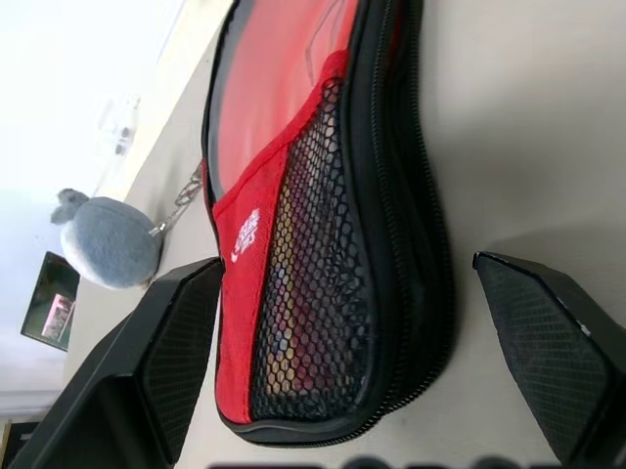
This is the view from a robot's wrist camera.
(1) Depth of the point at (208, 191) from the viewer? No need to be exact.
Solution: 232 mm
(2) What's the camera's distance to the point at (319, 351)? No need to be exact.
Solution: 100 mm
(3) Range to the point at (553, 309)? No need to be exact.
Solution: 70 mm
